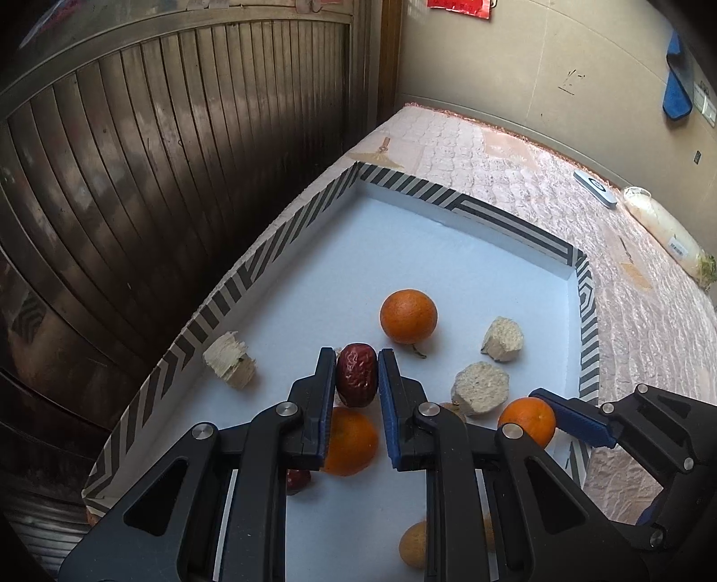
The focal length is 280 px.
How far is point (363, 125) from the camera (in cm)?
62.3
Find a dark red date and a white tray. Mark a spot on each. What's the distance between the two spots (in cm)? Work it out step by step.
Dark red date: at (357, 368), depth: about 11.4 cm
White tray: at (312, 289), depth: about 18.7 cm
Offset across the image: about 4.5 cm
Depth offset = 18.7 - 11.4 = 7.3 cm
Total distance = sqrt(offset across the image^2 + depth offset^2) = sqrt(4.5^2 + 7.3^2) = 8.6 cm
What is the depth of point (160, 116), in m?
0.168
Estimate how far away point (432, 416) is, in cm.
7.5
